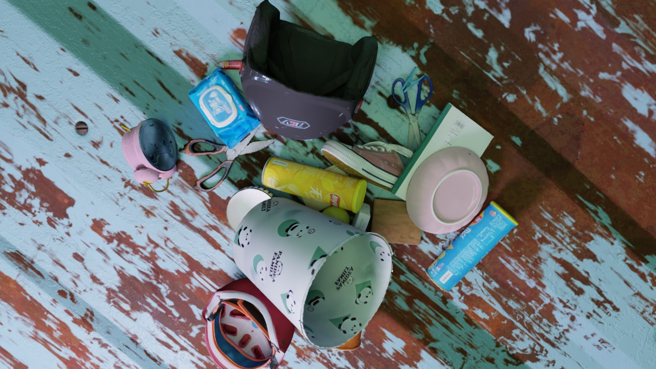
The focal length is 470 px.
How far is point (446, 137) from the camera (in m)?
0.952
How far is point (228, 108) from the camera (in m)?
0.969
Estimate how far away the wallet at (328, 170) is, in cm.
103.5
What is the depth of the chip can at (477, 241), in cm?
100.8
